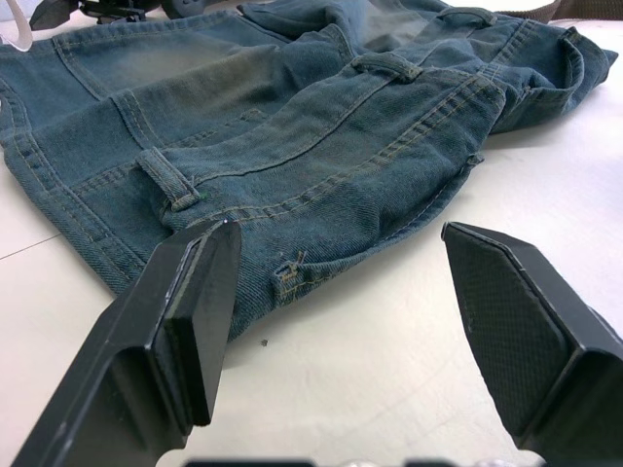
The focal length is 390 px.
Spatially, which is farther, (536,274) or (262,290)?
(262,290)

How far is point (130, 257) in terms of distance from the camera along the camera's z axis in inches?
7.04

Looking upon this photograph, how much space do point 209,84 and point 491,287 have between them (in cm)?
27.0

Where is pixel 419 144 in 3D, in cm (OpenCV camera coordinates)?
(6.7, -5.3, 23.1)

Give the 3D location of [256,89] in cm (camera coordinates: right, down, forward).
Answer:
(-4.1, -11.0, 29.7)

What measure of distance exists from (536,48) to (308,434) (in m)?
0.356

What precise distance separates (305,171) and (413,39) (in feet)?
0.747

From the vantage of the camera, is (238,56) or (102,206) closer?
(102,206)

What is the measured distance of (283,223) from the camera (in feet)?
0.634

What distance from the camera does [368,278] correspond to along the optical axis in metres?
0.186

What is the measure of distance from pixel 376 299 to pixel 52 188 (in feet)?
0.623

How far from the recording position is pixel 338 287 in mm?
181

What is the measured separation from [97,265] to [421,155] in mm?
183

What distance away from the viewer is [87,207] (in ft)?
0.666

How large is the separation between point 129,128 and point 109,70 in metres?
0.115

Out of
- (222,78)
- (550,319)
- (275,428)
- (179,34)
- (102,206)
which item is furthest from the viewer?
(179,34)

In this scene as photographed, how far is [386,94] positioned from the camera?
26.0 cm

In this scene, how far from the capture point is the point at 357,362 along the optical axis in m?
0.155

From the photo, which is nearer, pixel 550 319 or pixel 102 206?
pixel 550 319

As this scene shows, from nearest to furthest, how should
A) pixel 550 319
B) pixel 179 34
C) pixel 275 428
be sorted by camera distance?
1. pixel 550 319
2. pixel 275 428
3. pixel 179 34

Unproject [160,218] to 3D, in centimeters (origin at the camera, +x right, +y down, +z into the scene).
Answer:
(-7.6, -0.7, 19.5)

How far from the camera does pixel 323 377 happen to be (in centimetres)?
15.1

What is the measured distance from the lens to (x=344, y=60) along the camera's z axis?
32.7 cm
